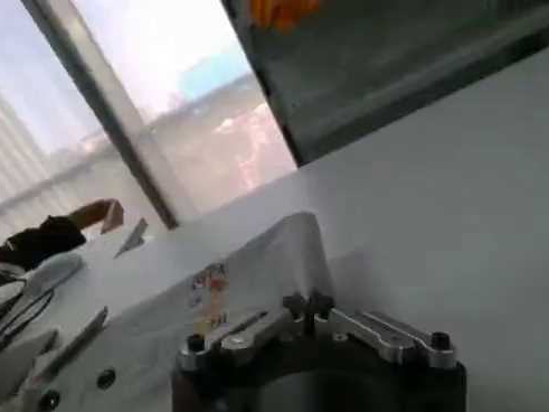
Point (294, 119) is how far from the camera? Use inches.
approx. 51 inches
Find the depth of point (338, 243). Use inches.
approx. 13 inches
Tell me how far it is between point (448, 193) and point (389, 137). Use inches.
approx. 9 inches
Is the gap between the camera and point (448, 193) smaller than 30 inches? Yes or no?
yes
From where the camera is, is point (389, 137) the more distant one compared to point (418, 68)? Yes or no?
no
What distance separates point (523, 344) from the camera? Use inches.
approx. 7 inches
What's the camera depth reading for point (339, 28)? Use inches.
approx. 53 inches
